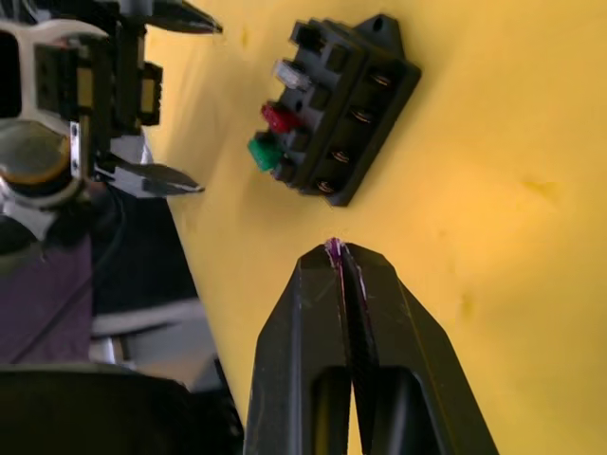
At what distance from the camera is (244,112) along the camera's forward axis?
0.807 ft

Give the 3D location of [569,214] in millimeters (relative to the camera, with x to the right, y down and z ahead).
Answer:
(71, -3, 98)

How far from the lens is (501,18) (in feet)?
0.368

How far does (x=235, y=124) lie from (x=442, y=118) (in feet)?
0.528

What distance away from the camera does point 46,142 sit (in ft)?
0.981

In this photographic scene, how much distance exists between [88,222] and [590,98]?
0.433m

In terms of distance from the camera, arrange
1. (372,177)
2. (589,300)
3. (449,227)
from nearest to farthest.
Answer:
(589,300), (449,227), (372,177)

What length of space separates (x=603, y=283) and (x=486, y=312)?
3.2 cm

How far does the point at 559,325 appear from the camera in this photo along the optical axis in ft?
0.324

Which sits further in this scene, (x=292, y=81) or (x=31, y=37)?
(x=31, y=37)

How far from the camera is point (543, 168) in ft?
0.337

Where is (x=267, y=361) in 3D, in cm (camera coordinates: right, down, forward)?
(-0.6, 2.3, 6.3)

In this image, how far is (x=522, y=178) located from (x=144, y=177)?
17.3cm

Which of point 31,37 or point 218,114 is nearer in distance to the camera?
point 31,37

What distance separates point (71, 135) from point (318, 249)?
0.186 meters

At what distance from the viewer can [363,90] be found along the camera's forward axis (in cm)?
13.8

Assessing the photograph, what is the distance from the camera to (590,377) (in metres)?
0.093

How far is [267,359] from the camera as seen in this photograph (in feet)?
0.208

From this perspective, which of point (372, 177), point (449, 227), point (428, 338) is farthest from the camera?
point (372, 177)

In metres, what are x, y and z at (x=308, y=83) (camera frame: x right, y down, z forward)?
(0.002, -0.054, 0.141)

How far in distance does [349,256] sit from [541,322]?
0.199ft

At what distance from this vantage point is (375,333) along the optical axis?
0.064m

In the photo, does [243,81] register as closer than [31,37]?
No
